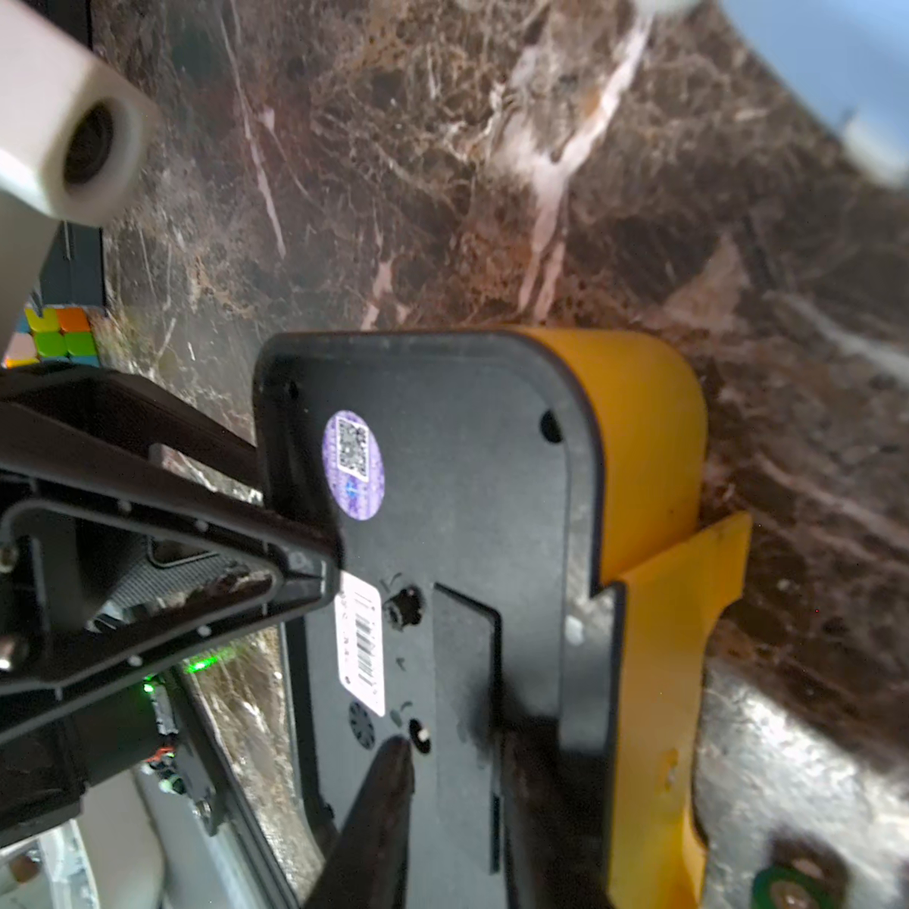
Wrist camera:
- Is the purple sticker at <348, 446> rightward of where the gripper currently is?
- no
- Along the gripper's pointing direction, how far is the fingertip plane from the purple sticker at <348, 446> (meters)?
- 0.040 meters
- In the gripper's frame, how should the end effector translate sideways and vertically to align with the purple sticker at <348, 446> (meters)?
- 0.024 meters left; 0.041 meters up
